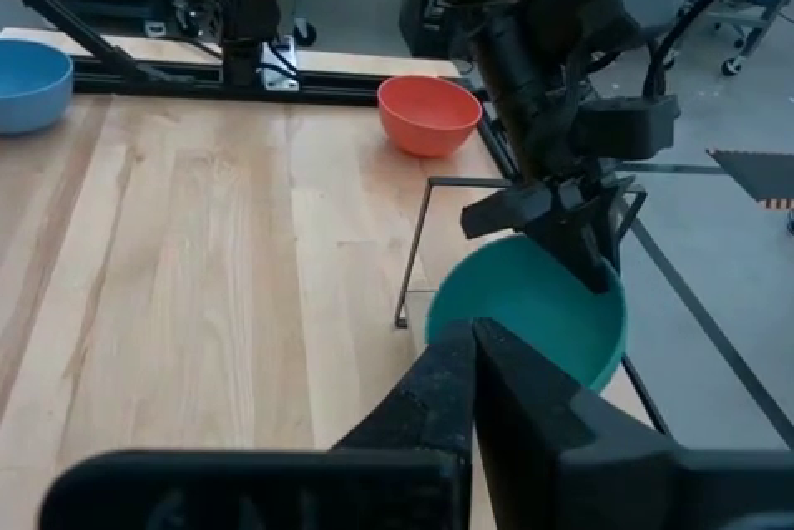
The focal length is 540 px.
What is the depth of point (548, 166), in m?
0.37
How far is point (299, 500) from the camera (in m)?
0.04
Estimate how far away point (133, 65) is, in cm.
72.9
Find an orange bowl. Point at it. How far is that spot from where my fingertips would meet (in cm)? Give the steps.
Where the fingertips would meet: at (466, 338), depth ≈ 10.9 cm
Orange bowl: at (429, 110), depth ≈ 80.2 cm
Forward = object depth - fingertip depth = 80.2 - 10.9 = 69.3 cm
Right of the fingertips ≈ 1.2 cm
Down from the fingertips ≈ -22.3 cm
Straight-line distance = √(forward² + right² + down²) = √(69.3² + 1.2² + (-22.3)²) = 72.8 cm
